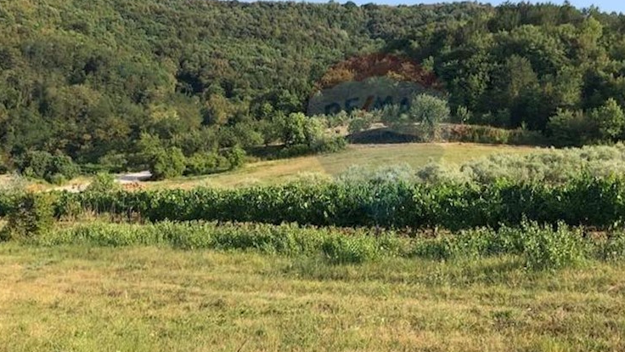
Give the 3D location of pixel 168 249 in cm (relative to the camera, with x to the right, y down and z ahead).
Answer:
(-345, 177, 1479)

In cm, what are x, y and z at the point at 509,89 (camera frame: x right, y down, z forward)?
(1807, -788, 5132)

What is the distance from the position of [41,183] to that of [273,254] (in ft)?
174

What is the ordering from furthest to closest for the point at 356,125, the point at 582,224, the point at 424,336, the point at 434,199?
the point at 356,125 > the point at 434,199 > the point at 582,224 > the point at 424,336

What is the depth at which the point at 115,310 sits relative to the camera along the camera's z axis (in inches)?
334

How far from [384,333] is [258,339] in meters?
1.31

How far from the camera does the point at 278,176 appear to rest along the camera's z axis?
37380mm

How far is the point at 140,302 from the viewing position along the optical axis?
9087 millimetres

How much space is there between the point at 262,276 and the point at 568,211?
7193 millimetres

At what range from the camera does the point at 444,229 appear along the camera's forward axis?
14.6 metres

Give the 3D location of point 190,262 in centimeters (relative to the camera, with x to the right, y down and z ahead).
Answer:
(-252, 180, 1276)

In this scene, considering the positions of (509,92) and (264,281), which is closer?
(264,281)

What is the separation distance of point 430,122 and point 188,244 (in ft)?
91.6

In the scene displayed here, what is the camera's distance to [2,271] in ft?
45.3

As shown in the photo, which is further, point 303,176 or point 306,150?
point 306,150

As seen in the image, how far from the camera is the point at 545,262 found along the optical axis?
8.79 m

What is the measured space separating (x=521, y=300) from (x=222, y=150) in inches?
2295

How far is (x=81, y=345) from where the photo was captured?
6.34 m

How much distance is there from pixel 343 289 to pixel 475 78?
42.5 metres

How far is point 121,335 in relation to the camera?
690 cm

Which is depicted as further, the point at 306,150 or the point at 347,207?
the point at 306,150

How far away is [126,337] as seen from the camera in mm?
6792

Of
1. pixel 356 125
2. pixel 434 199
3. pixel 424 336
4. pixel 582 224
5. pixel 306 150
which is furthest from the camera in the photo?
pixel 306 150
